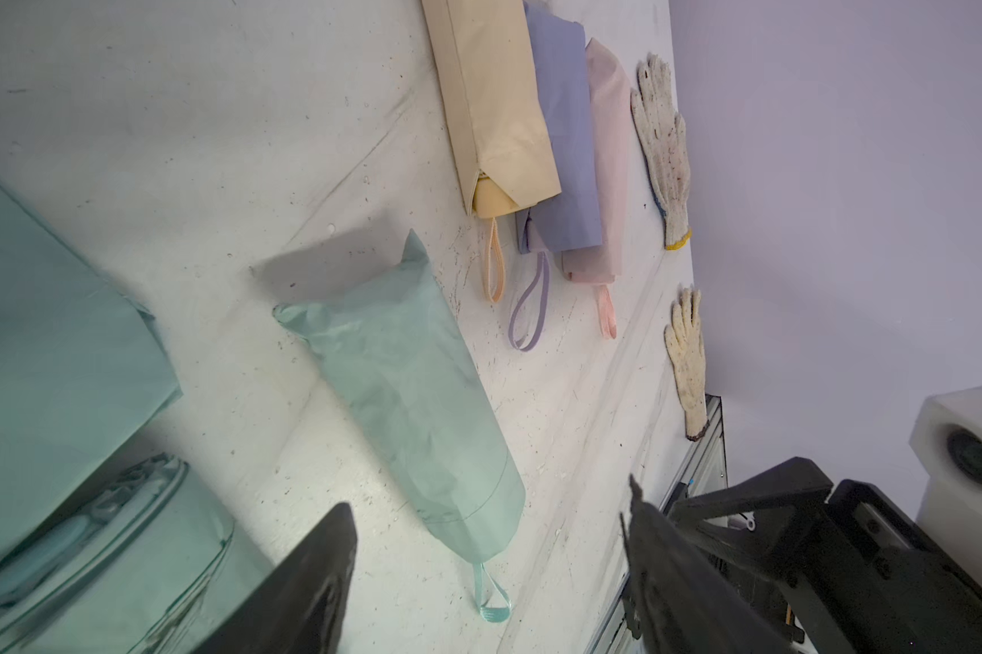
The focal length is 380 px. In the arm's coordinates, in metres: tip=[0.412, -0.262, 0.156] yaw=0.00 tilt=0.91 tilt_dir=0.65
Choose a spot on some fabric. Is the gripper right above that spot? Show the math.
Fabric: pixel (66, 368)
Going straight down, the gripper lands at: (303, 424)
Offset right in the image ≈ -0.078 m
Offset up in the image ≈ 0.034 m
Image right, in the arm's axes = (cos(yaw), sin(yaw)) = (cos(0.00), sin(0.00)) = (1.000, 0.000)
Image up, in the arm's axes = (-sin(yaw), cos(yaw)) = (0.000, 1.000)
Move = offset right * image right + offset up * image up = -0.078 * (1.000, 0.000) + 0.034 * (0.000, 1.000) = (-0.078, 0.034) m
Goal = tip + move = (0.412, -0.262) + (-0.078, 0.034) = (0.334, -0.228) m
Length of the move = sqrt((-0.078)^2 + 0.034^2) = 0.085 m
Lined up (within 0.02 m)? 0.085 >= 0.02, so no
